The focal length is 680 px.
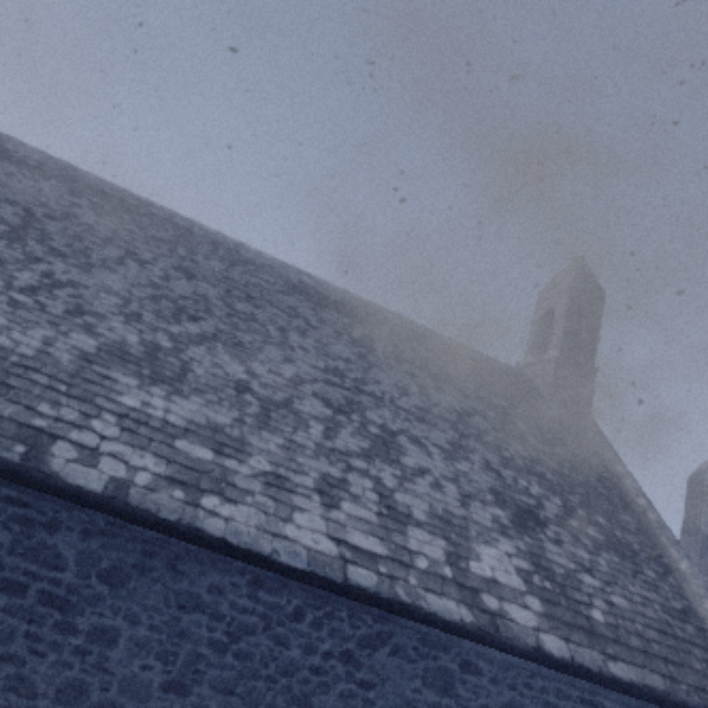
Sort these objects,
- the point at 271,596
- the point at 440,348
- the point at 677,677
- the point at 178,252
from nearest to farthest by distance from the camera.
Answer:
the point at 271,596 → the point at 677,677 → the point at 178,252 → the point at 440,348

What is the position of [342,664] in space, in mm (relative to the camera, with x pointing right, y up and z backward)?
(-119, -3737, -9232)

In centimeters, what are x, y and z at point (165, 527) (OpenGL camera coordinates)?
(-220, -196, -857)

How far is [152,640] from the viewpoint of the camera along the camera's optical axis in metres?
8.52

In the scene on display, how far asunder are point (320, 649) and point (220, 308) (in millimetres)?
6504

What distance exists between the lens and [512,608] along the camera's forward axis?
412 inches

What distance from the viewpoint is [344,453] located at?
11.5m

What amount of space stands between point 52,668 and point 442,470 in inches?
262

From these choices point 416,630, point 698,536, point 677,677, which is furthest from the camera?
point 698,536

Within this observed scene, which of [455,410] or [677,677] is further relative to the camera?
[455,410]

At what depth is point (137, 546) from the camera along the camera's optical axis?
859 cm

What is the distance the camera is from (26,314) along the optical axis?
1026 centimetres

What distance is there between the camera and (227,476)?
9.68 metres

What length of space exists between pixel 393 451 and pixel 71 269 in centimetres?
638

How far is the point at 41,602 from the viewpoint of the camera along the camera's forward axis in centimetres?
818

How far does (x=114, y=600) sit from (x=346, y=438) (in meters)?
4.50

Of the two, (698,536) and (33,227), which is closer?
(33,227)

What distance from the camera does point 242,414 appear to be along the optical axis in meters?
10.9

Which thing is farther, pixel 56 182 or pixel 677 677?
pixel 56 182

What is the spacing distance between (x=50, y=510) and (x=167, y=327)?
4.16 metres

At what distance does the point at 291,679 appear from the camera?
8992 millimetres

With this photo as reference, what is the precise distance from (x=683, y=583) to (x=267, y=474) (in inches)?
332

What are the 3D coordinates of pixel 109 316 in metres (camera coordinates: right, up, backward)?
(-3.94, 0.68, -11.24)
